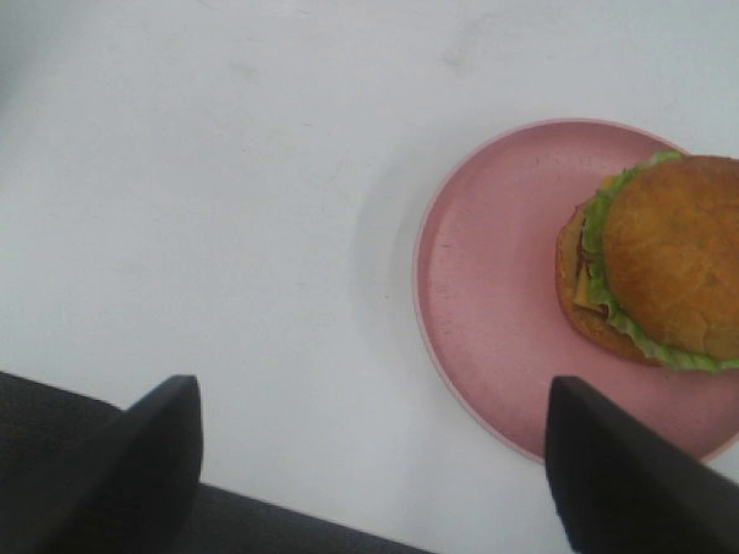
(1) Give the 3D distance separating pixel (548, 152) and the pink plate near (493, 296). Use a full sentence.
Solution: The distance separating pixel (548, 152) and the pink plate near (493, 296) is roughly 0.100m.
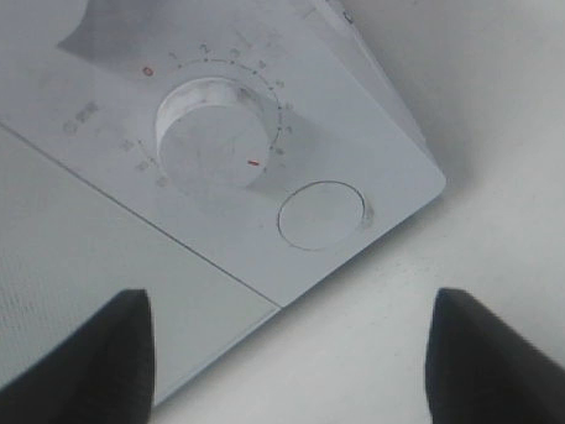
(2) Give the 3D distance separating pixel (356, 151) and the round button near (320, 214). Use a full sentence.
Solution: The distance separating pixel (356, 151) and the round button near (320, 214) is roughly 0.031m.
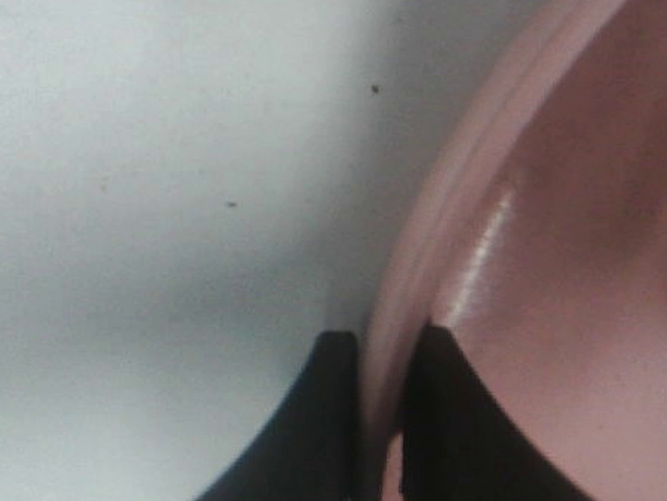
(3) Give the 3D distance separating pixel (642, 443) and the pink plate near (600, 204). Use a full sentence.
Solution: The distance separating pixel (642, 443) and the pink plate near (600, 204) is roughly 0.051m.
